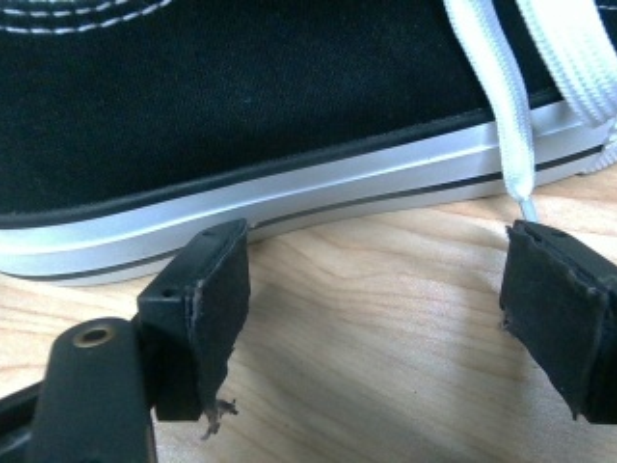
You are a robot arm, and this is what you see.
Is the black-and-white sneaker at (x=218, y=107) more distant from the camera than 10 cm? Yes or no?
No
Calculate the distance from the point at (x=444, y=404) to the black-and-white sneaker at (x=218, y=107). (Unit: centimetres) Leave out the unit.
8.2
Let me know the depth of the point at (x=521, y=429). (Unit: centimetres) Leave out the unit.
9.1
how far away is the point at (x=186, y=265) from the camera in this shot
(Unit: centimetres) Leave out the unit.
7.2
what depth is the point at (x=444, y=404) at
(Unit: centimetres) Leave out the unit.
9.5
